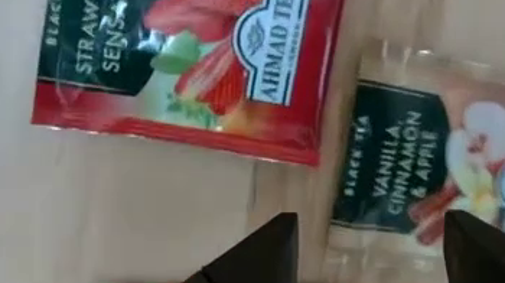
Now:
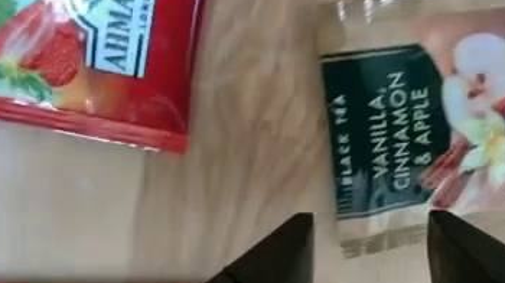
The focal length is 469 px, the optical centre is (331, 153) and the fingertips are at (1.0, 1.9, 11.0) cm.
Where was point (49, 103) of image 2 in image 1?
[215, 129]
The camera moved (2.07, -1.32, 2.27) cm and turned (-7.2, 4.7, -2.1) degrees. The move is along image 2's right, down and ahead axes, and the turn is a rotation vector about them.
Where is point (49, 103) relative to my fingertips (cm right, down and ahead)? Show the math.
Same point in image 1: (215, 129)
Lens distortion: small
With the camera's turn undone = (215, 129) rotated by (7.2, -4.7, 2.1) degrees = (173, 63)
Disparity in x = 173 - 49 = 124 px
Pixels from centre = 173 - 331 = -158 px
Depth = (focal length * move right - pixels from centre * move ahead) / disparity = (469 * 2.07 - (-158) * 2.27) / 124 = (970.83 - (-358.66)) / 124 = 1329.49 / 124 = 10.7 cm
Right of the camera = (x - centre x) * depth / focal length = (49 - 331) * 10.7 / 469 = -6.4 cm
Down from the camera = (y - centre y) * depth / focal length = (103 - 153) * 10.7 / 469 = -1.1 cm
From the fingertips = (right, down, depth) - fingertips = (-6.4, -1.1, 10.7) - (1.0, 1.9, 11.0) = (-7.4, -3.0, -0.3) cm
Would closing now pinch that exact spot? no
